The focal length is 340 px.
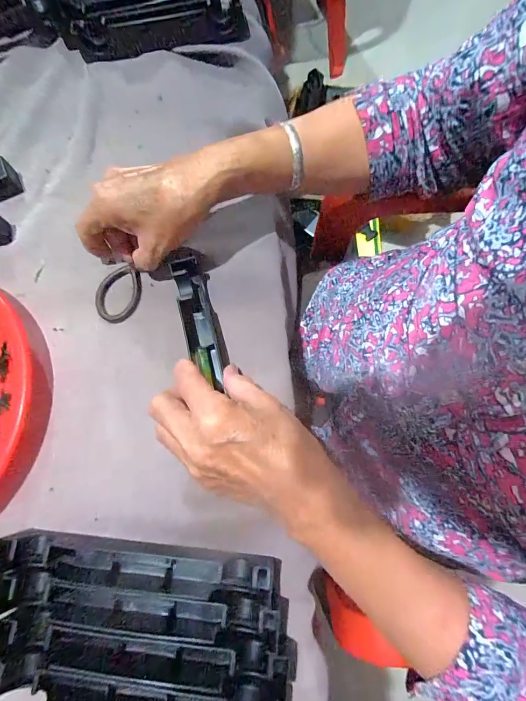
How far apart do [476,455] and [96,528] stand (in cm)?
28.1

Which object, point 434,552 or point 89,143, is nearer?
point 434,552

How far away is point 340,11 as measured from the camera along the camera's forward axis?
1.222m

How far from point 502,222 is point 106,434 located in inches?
13.13

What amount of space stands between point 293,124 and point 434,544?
1.235 feet

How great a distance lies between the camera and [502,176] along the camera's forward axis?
0.701 ft

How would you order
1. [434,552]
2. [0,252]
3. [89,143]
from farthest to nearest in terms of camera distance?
[89,143] > [0,252] > [434,552]

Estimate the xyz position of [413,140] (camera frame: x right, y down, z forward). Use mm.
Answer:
(127, -178, 286)

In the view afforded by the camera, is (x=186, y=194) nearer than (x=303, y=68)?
Yes

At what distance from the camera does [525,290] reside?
0.594ft

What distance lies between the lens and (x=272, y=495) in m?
0.209

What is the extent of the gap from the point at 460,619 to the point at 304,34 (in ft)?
5.443

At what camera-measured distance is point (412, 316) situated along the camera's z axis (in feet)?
0.919

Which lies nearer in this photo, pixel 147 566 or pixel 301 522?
pixel 301 522

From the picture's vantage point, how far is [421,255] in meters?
0.319

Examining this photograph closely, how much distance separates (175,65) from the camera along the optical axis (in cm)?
39.5

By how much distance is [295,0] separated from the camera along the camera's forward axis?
3.521 feet

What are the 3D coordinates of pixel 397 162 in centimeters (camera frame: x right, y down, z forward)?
(11.7, -16.5, 29.6)

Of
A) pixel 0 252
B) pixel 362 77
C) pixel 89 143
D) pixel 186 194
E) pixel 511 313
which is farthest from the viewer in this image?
pixel 362 77

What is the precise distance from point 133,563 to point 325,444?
20.2cm

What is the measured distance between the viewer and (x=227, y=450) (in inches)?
7.99

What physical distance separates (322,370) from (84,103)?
0.399 meters

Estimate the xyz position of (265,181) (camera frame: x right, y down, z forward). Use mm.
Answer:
(2, -139, 277)
